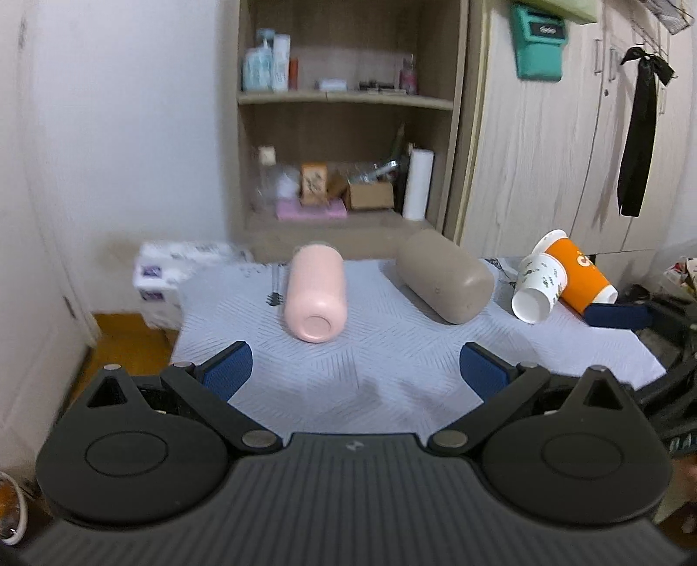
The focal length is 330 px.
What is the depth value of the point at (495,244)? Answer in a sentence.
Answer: The z-distance from the camera to the point at (495,244) is 76.9 cm.
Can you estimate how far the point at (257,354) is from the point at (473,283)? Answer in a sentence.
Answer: The actual distance between the point at (473,283) and the point at (257,354) is close to 23.3 cm.
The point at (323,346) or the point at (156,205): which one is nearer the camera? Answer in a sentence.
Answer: Depth-wise, of the point at (323,346) and the point at (156,205), the nearer is the point at (323,346).
